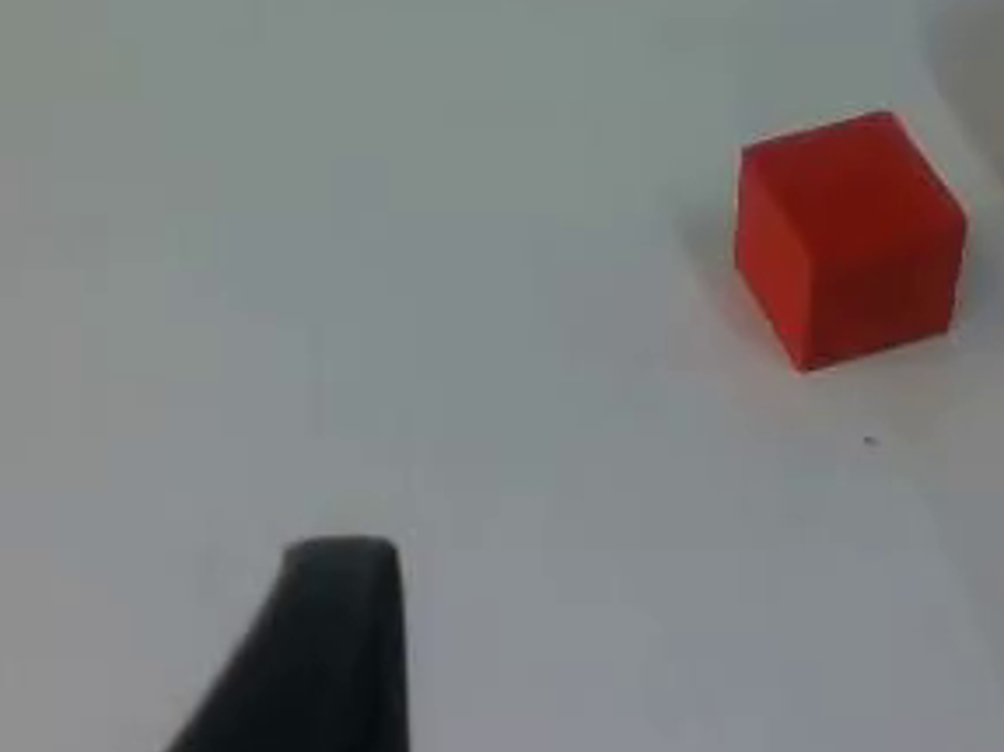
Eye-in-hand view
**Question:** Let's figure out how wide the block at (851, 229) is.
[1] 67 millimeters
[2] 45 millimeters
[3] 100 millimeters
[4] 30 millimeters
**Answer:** 1

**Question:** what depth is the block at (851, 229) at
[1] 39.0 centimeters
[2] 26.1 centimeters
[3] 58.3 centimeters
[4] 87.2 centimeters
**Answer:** 3

